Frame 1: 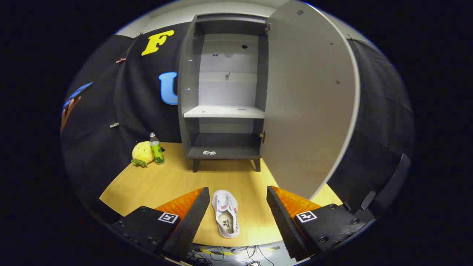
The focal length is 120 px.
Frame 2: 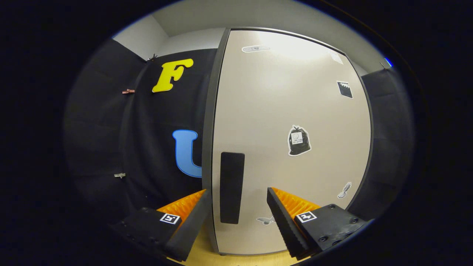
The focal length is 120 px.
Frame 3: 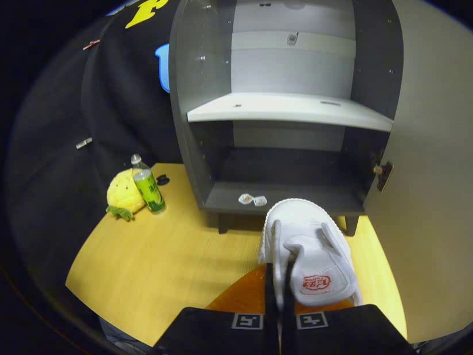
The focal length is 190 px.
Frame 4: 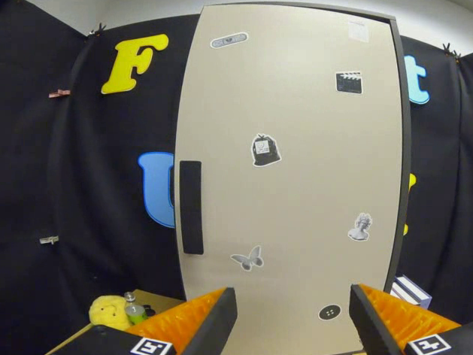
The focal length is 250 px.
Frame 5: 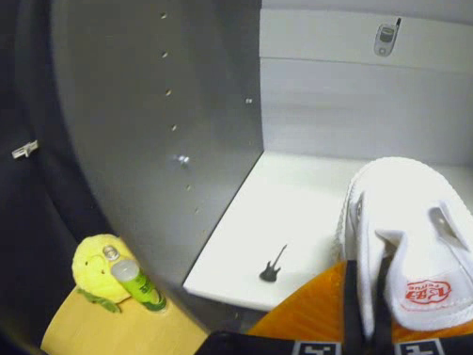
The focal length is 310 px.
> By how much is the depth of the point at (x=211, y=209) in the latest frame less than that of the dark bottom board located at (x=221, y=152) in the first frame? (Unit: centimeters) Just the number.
23.2
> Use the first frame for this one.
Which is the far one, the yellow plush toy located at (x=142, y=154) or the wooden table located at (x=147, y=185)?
yellow plush toy
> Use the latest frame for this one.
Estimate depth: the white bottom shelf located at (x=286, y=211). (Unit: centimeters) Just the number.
34.7
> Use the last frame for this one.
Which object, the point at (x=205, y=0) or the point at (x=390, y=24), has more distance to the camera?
point at (x=390, y=24)
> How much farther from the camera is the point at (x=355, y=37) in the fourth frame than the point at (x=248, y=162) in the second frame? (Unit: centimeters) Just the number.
11.8
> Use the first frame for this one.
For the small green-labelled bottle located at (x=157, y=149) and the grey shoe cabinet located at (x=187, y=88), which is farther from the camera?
small green-labelled bottle
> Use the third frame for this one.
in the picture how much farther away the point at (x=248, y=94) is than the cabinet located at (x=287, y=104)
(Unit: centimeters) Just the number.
13.1
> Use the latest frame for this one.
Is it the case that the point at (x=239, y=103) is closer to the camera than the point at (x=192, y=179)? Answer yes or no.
No.
